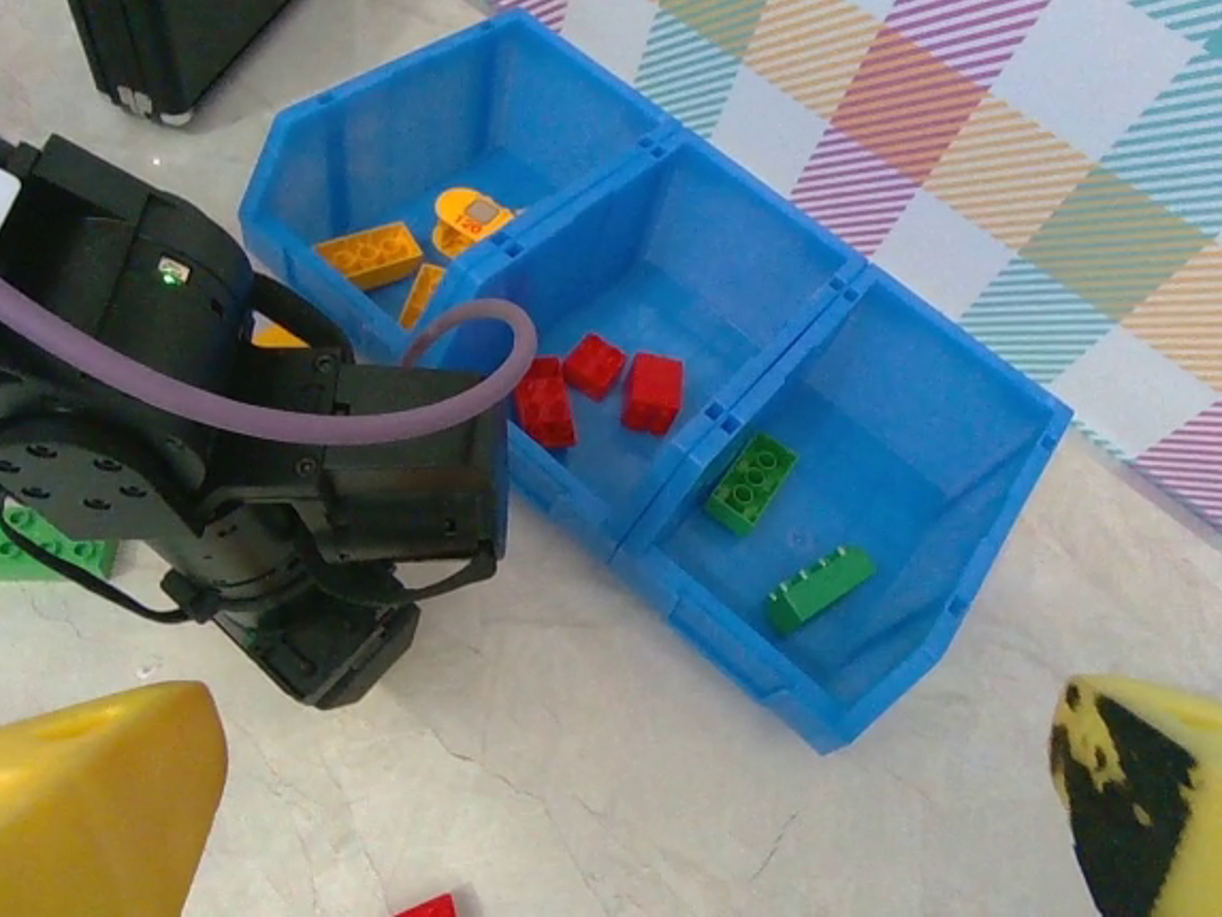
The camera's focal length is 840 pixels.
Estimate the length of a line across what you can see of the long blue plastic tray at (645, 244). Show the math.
Real span: about 45.3 cm
Edge pixels: (338, 90), (969, 599)
Span in pixels = sqrt((969 - 338)^2 + (599 - 90)^2) = 811 px
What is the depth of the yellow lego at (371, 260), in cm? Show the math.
Real span: about 3.9 cm
Edge pixels: (363, 231), (379, 286)
Span in pixels = sqrt((379 - 363)^2 + (286 - 231)^2) = 57 px
Distance from the camera = focal length * real span / span in pixels = 840 * 3.9 / 57 = 57.5 cm
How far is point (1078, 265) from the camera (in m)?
0.60
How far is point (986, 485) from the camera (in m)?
0.51
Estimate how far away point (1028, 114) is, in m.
0.57
